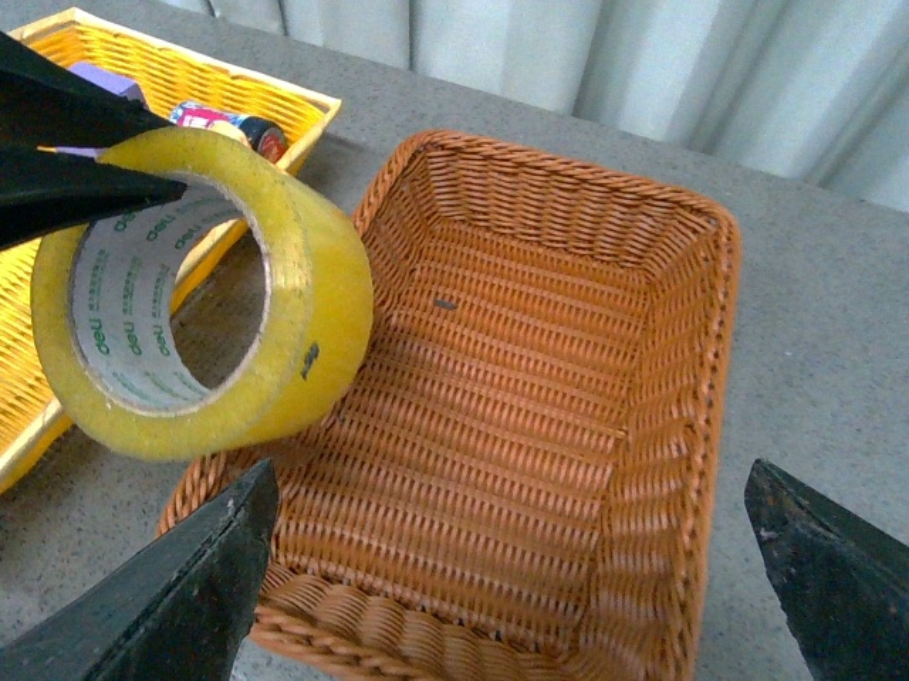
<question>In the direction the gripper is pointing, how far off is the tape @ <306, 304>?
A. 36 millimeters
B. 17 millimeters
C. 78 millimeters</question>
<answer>C</answer>
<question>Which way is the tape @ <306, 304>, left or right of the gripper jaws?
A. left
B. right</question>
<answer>A</answer>
